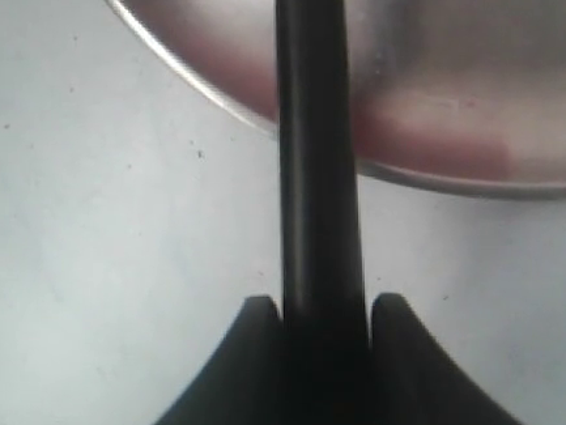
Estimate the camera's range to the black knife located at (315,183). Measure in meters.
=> 0.108 m
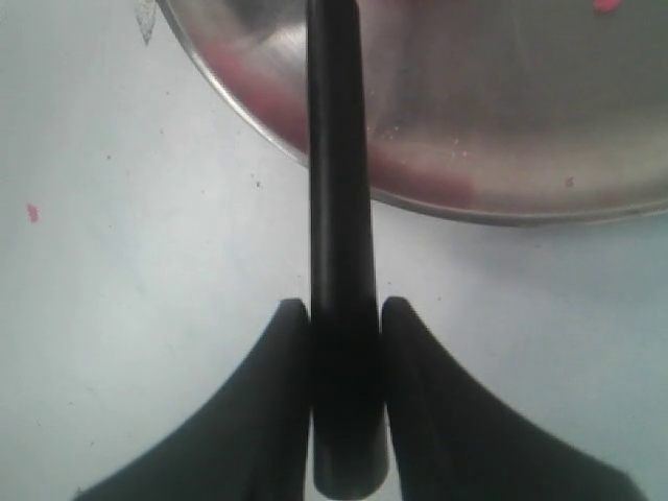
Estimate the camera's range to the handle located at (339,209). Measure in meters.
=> 0.111 m
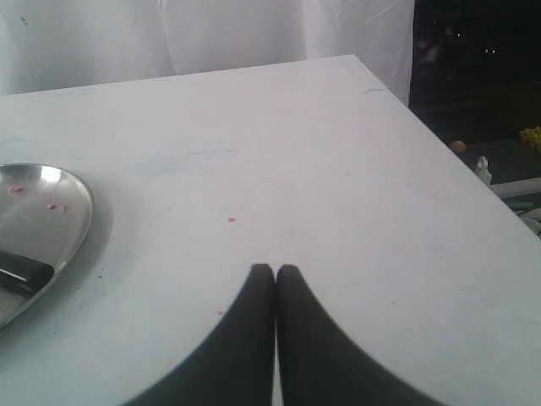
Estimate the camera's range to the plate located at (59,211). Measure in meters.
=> 0.403 m
